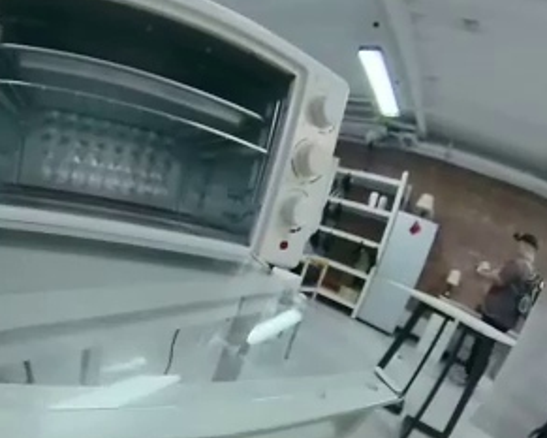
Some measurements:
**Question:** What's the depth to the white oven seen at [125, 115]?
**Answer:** Roughly 27.7 centimetres from the viewpoint.

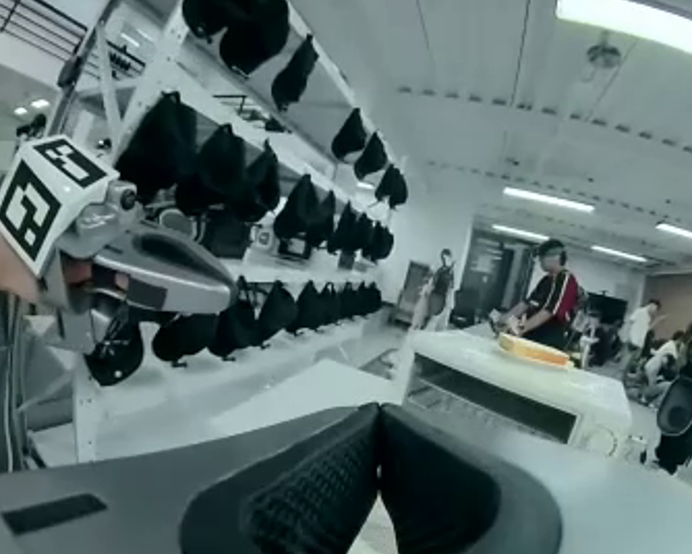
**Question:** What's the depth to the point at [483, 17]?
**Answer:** Roughly 157.5 centimetres from the viewpoint.

